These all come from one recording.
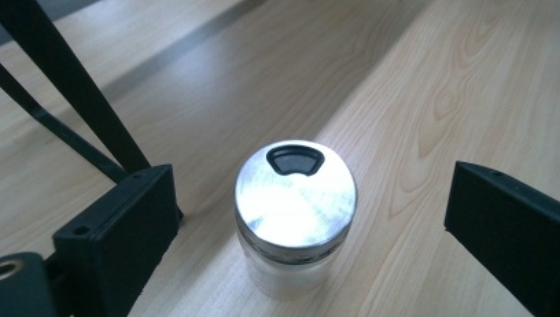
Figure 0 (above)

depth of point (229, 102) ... 32 cm.
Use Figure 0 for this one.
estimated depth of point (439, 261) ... 22 cm.
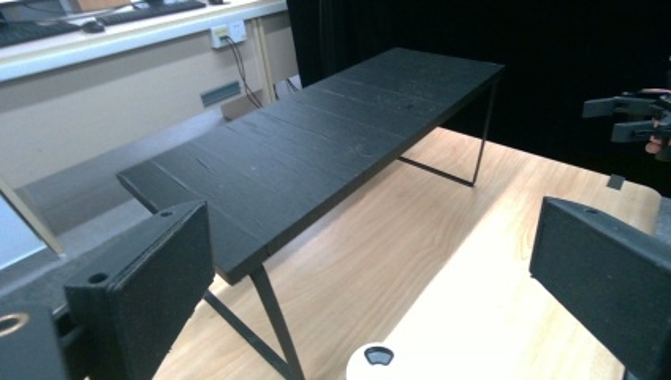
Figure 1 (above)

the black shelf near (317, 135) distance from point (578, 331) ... 39 cm.
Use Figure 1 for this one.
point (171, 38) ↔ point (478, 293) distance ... 172 cm.
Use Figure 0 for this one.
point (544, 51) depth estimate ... 39 cm.
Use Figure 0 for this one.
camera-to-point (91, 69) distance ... 35 cm.
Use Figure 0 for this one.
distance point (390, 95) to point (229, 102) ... 18 cm.
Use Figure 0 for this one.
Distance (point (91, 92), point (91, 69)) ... 28 cm.
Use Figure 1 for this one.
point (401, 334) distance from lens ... 42 cm.
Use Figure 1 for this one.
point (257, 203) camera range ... 32 cm.
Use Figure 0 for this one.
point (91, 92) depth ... 12 cm.
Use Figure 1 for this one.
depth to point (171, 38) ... 160 cm.
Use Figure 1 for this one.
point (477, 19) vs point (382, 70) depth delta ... 74 cm.
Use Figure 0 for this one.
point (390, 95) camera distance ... 33 cm.
